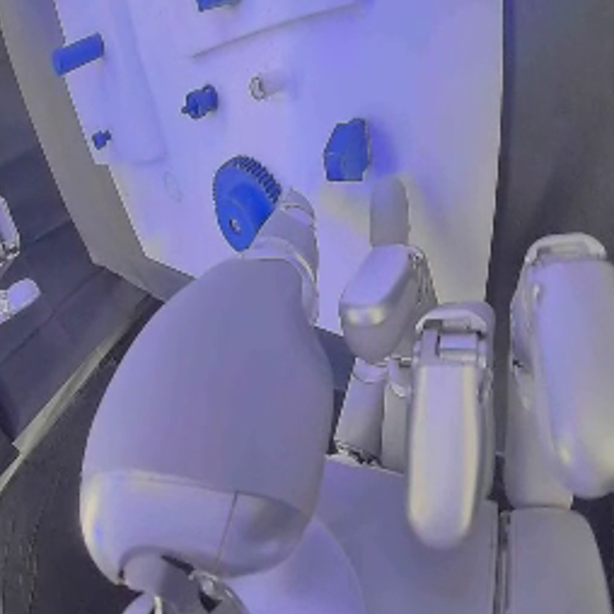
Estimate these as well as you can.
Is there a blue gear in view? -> yes
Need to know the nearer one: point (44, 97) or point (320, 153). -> point (320, 153)
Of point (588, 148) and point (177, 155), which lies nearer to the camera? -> point (588, 148)
